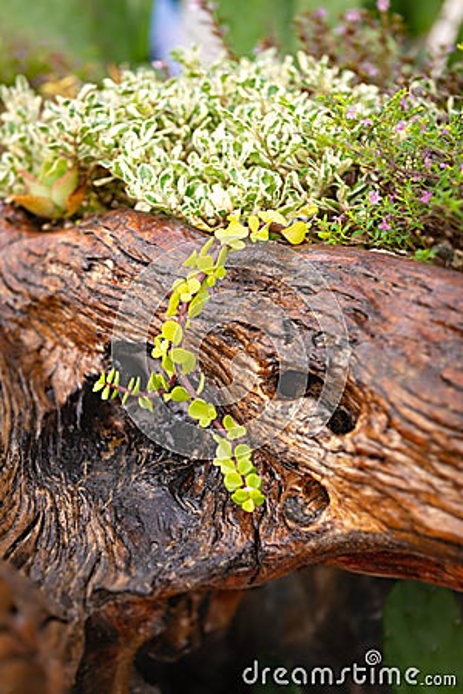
is the wood knot hole at [306, 503] thinner than 1 centimetre across
Answer:
Nope.
What depth does the camera see the wood knot hole at [306, 503] at in centimetres? Roughly is fine. Just the number.
Answer:
68
